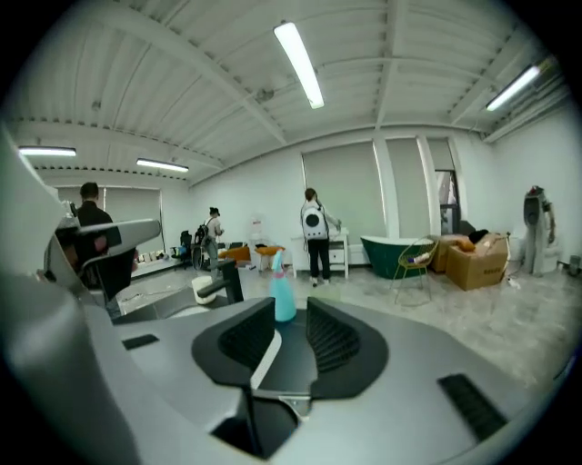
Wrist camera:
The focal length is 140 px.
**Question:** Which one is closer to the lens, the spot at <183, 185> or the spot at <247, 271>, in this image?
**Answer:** The nearer one is the spot at <247, 271>.

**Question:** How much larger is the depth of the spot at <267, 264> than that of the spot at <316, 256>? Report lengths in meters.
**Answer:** Depth difference is 0.86 m.

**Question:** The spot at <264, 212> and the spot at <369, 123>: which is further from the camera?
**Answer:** The spot at <264, 212> sits farther back.

